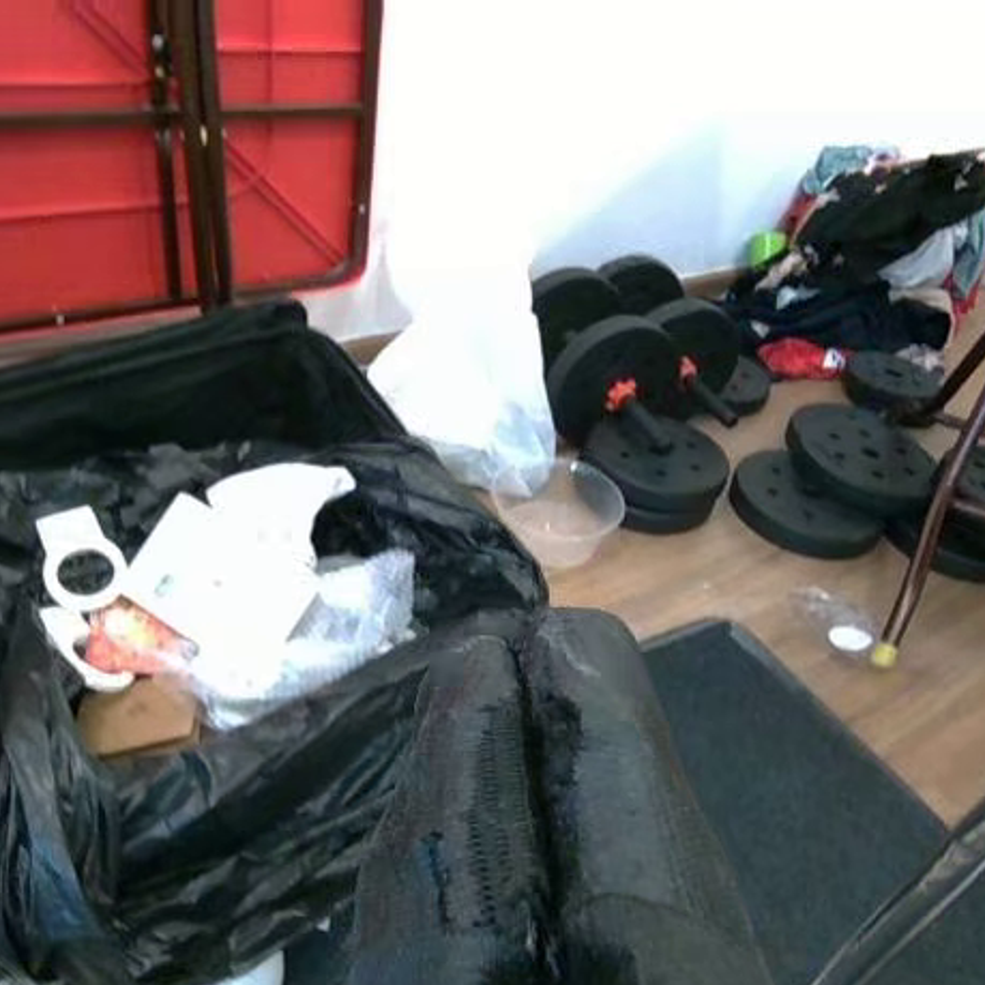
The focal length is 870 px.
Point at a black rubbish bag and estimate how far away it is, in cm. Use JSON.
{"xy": [131, 878], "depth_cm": 56.3}
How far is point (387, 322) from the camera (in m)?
1.354
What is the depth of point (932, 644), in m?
1.094
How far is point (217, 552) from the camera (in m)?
0.728
